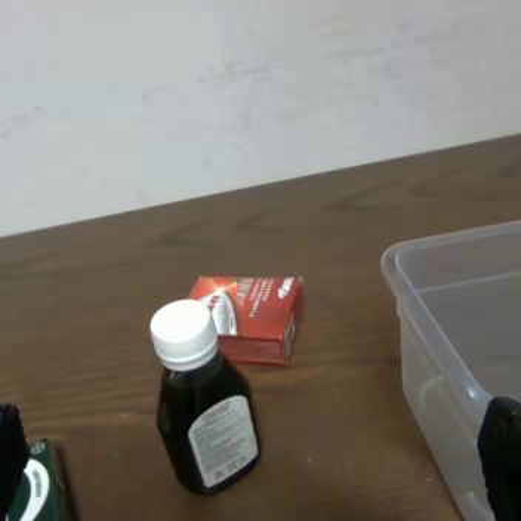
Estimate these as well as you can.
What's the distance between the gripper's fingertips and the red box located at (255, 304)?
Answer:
10.1 inches, roughly.
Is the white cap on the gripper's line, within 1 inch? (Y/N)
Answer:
N.
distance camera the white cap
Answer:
I'd say 8.7 inches.
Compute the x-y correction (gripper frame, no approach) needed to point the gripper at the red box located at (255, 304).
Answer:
Move 0.4 inches to the right and 4.5 inches down.
